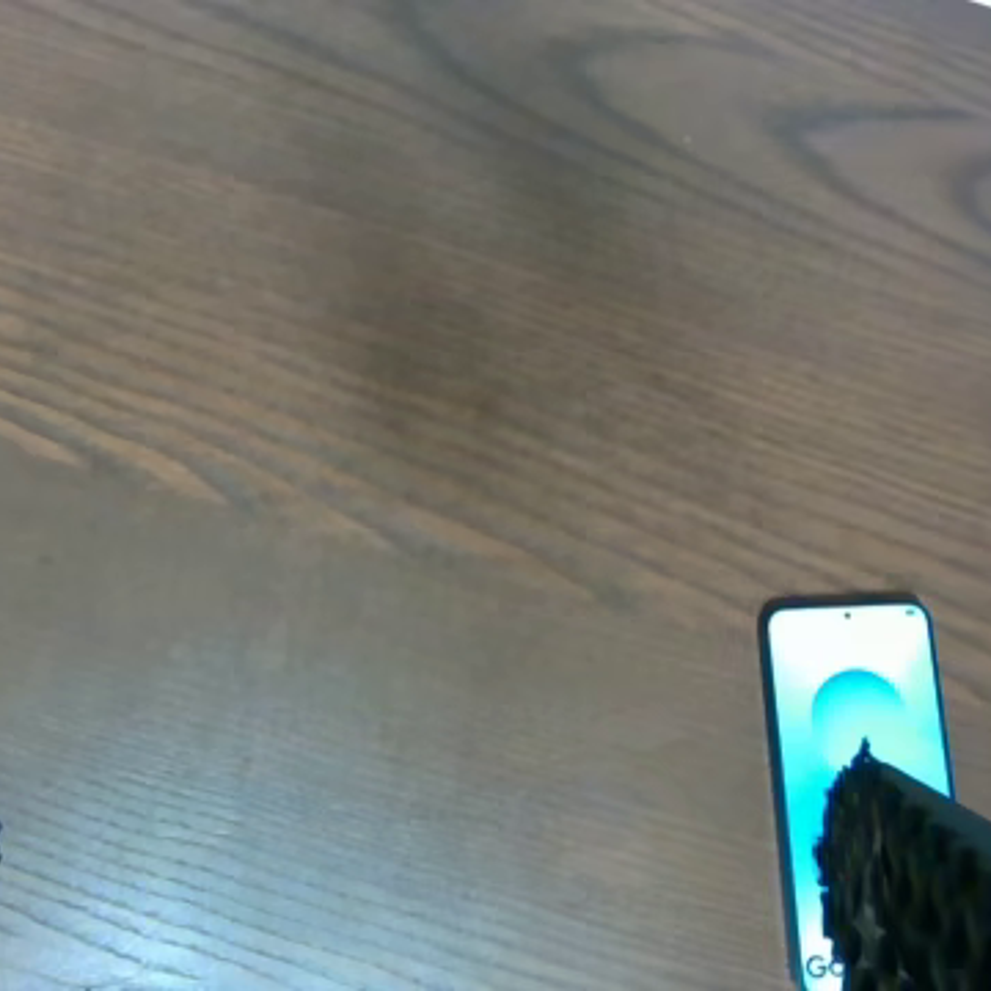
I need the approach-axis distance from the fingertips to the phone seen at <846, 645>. Roughly 24.3 cm.
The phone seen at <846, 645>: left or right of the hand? Right, as far as I can tell.
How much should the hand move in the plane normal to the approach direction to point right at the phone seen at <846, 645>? It's 18.3 cm right and 15.2 cm down.
